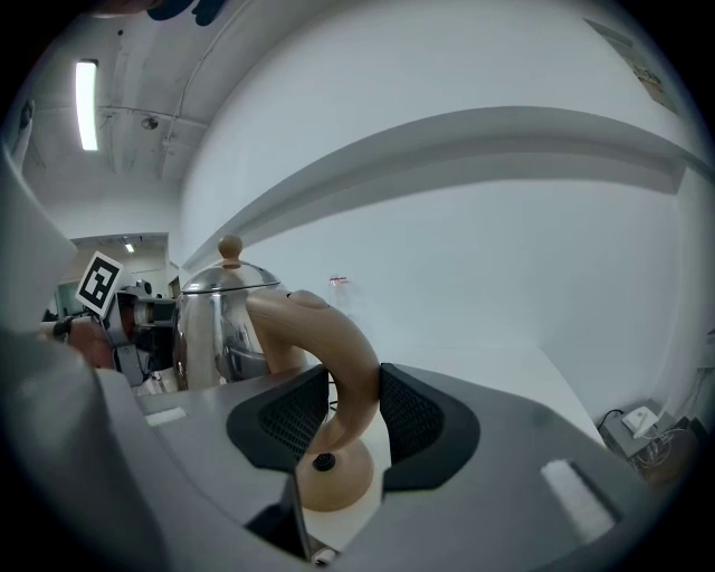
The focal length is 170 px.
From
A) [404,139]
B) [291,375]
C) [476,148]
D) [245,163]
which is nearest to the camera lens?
[291,375]

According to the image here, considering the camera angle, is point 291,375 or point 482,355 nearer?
point 291,375

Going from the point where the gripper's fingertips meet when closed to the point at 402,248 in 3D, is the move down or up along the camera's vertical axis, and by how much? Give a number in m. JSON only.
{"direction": "up", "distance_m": 0.159}

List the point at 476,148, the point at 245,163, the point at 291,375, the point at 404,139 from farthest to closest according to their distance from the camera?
the point at 245,163
the point at 404,139
the point at 476,148
the point at 291,375

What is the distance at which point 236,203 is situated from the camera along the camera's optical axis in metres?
0.749

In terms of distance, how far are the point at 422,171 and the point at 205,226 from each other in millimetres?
1591

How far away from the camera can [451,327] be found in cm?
45.4

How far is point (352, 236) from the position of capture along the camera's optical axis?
546 millimetres

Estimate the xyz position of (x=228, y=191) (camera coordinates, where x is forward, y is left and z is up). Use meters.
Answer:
(0.785, 0.777, 0.556)

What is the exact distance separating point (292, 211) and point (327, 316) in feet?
2.271

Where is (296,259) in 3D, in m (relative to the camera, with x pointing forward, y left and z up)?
(0.686, 0.263, 0.106)

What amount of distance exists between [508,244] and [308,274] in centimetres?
67.5

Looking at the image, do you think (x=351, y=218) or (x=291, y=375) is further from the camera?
(x=351, y=218)

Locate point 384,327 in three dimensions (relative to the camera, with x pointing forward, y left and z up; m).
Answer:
(0.558, -0.088, -0.146)

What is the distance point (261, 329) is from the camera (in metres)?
0.100

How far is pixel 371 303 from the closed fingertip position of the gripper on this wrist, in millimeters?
461

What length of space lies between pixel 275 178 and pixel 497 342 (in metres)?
0.961

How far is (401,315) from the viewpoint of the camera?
523 mm

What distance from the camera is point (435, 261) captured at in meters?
0.445

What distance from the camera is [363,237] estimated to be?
20.86 inches

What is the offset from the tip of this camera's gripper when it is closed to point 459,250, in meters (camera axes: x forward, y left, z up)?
(0.301, -0.276, 0.144)

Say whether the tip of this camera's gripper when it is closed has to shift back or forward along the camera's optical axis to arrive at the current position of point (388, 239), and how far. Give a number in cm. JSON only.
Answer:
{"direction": "forward", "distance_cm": 38.7}

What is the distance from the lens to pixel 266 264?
2.619 ft

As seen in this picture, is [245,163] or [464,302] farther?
[245,163]

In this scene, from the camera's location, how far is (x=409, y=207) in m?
0.445

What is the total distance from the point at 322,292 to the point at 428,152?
1.936ft

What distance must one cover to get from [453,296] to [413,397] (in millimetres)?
441
